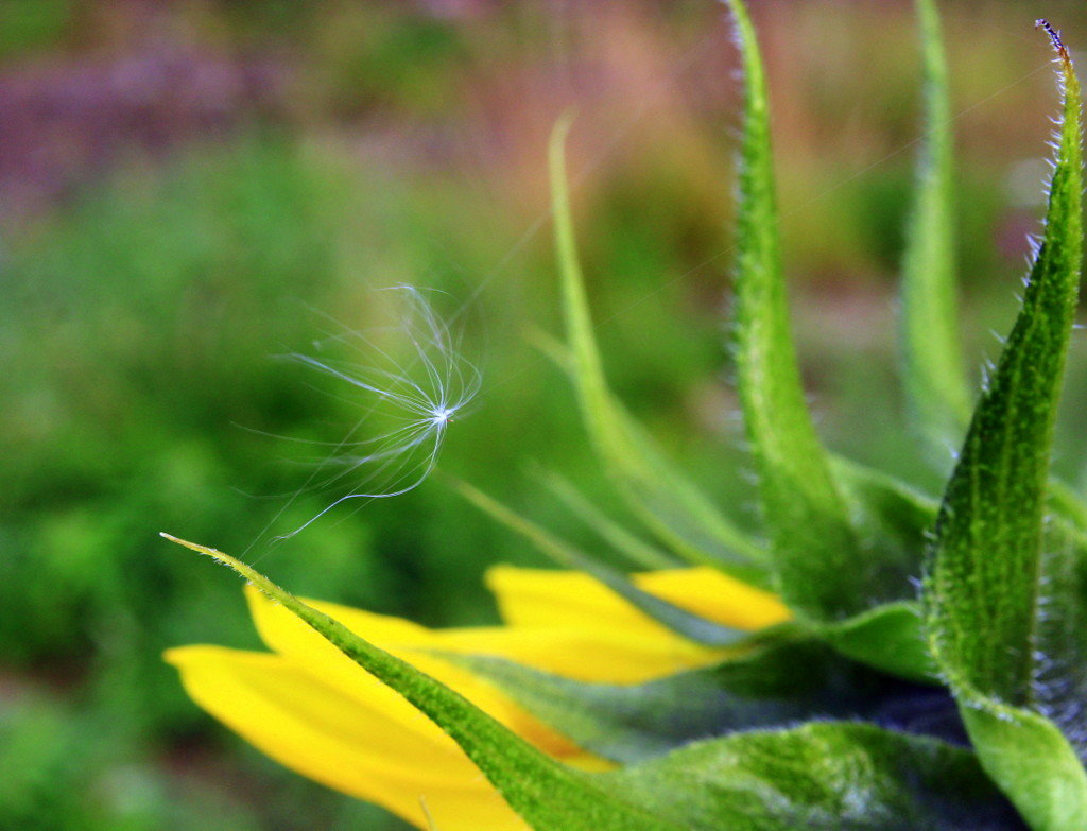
| the dandelion seed distance to camera | 0.111 meters |
